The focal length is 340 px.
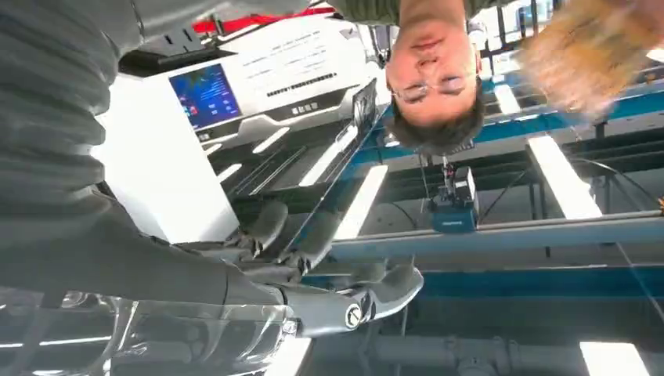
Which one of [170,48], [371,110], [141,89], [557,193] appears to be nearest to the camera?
[170,48]

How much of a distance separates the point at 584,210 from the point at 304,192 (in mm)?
2599

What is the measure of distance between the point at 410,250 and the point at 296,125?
13.842ft

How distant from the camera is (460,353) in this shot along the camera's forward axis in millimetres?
1785

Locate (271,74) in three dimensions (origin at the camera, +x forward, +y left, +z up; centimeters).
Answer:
(605.9, 111.1, 208.4)

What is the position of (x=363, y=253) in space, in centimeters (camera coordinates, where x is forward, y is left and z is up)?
(262.9, -23.7, -48.7)

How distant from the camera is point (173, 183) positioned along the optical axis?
3.345 meters

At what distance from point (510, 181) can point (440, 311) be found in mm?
1412

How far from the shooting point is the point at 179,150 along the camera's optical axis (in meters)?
3.449

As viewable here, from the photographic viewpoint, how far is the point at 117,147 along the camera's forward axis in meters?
2.886

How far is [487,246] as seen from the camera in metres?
2.173

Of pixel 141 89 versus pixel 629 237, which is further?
pixel 141 89

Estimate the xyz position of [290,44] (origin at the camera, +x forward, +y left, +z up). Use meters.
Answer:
(5.811, 0.743, 2.529)

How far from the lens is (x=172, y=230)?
328.1 centimetres

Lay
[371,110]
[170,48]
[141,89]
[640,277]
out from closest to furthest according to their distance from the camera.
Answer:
[170,48] → [640,277] → [141,89] → [371,110]

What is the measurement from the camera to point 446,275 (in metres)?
2.212

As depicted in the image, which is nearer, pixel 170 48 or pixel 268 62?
pixel 170 48

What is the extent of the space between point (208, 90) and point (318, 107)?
6.266 feet

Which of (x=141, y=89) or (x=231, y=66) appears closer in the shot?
(x=141, y=89)

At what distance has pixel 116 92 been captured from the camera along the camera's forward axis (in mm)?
2901

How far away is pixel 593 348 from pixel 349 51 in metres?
5.392

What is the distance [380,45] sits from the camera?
1893 mm

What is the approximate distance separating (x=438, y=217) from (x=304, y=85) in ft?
15.216
